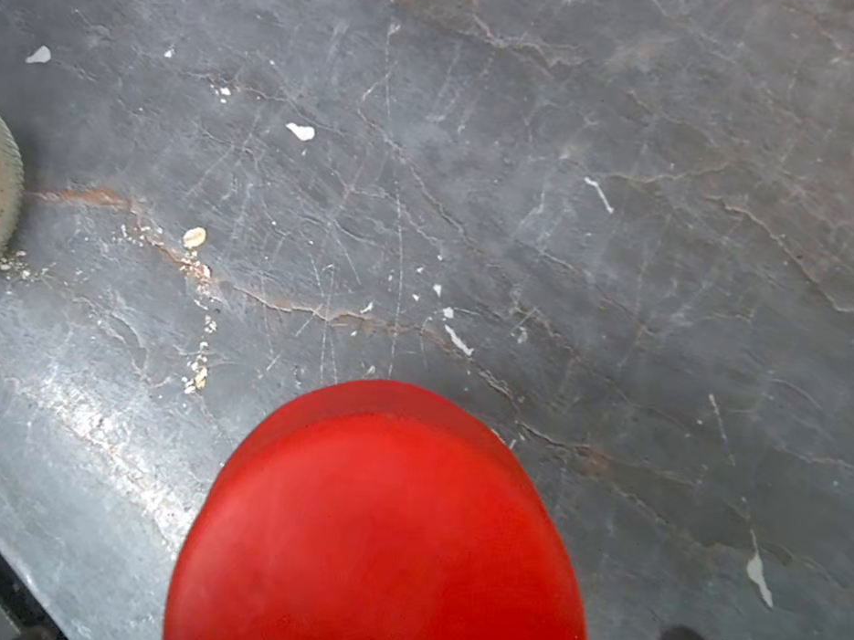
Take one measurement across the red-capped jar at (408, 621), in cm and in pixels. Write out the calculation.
Real size ~ 5.9 cm
Endpoints: (164, 621), (585, 621)
Size in the image = 585 - 164 = 421 px
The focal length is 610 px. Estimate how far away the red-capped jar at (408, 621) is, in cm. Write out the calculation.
Distance = focal length * real size / size in the image = 610 * 5.9 / 421 = 8.5 cm
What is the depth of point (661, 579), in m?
0.21
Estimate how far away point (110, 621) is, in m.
0.22
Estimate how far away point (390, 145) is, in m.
0.24
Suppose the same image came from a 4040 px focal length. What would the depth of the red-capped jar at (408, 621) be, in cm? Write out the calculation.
Distance = focal length * real size / size in the image = 4040 * 5.9 / 421 = 56.6 cm
